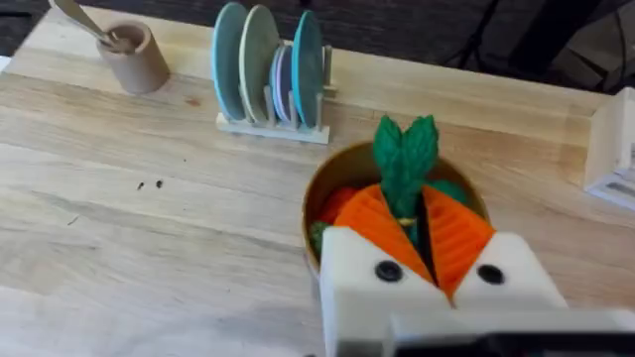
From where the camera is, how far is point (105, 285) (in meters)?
0.333

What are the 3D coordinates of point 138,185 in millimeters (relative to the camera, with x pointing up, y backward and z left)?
(-4, -380, 185)

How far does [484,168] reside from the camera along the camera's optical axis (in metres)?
0.399

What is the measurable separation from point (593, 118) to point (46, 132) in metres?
0.636

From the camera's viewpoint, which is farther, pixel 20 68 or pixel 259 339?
pixel 20 68

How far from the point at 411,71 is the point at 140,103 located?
336 mm

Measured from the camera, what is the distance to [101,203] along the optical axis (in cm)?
36.9

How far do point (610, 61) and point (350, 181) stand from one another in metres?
1.799

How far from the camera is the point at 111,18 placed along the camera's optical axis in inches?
19.47

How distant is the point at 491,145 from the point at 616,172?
115 mm

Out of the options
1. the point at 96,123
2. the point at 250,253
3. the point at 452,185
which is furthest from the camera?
the point at 96,123

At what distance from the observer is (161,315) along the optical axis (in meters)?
0.322

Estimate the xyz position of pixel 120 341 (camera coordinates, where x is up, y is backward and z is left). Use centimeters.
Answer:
(-13.8, -31.2, 16.8)

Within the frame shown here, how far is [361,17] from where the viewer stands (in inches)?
70.68

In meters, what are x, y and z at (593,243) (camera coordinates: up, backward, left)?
(-0.062, -0.362, -0.280)

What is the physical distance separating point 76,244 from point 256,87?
0.231 meters

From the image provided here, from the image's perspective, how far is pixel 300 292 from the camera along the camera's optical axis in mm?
334

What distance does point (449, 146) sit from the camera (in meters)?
0.412

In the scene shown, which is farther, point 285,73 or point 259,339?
point 285,73

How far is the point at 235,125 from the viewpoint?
40.7 centimetres

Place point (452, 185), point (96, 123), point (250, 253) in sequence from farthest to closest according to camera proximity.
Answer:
point (96, 123) > point (250, 253) > point (452, 185)

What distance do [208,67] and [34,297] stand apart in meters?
0.306

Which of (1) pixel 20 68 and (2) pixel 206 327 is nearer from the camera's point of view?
(2) pixel 206 327
